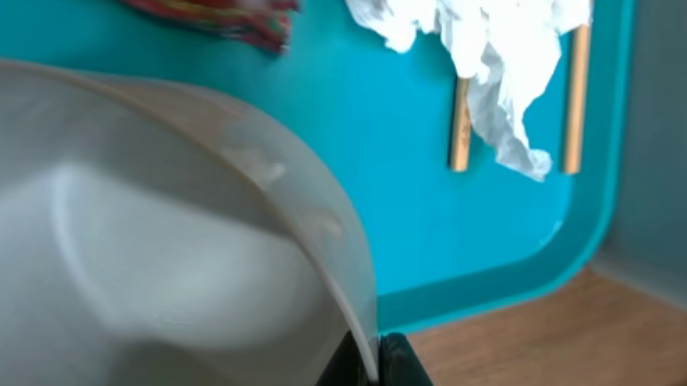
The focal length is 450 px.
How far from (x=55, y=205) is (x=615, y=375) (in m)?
0.324

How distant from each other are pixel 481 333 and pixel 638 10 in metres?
0.177

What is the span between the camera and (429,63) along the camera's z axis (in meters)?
0.188

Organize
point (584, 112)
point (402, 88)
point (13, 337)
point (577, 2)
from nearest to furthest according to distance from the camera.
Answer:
1. point (13, 337)
2. point (577, 2)
3. point (402, 88)
4. point (584, 112)

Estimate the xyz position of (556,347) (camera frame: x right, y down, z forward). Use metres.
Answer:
(0.128, 0.093, 0.262)

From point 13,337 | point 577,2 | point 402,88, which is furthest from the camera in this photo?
point 402,88

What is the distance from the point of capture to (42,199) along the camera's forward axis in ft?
0.420

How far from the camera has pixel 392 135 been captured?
0.630 ft

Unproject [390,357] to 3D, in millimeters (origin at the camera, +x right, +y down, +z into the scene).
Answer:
(8, 29, 78)

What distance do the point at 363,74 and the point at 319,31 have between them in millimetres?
24

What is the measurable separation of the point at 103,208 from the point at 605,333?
28.4cm

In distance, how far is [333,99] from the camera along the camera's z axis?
0.593 ft

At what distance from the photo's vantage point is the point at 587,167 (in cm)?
22.1

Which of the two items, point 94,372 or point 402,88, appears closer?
point 94,372

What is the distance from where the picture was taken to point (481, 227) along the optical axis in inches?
8.61

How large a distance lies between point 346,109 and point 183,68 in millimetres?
62

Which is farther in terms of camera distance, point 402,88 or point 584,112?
point 584,112

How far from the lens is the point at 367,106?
0.185m

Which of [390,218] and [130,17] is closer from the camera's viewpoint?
[130,17]

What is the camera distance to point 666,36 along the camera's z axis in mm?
185

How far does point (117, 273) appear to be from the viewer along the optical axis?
0.140 m

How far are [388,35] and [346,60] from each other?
0.069 feet

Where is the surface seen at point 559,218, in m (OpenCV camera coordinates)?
(0.115, 0.013, 0.232)
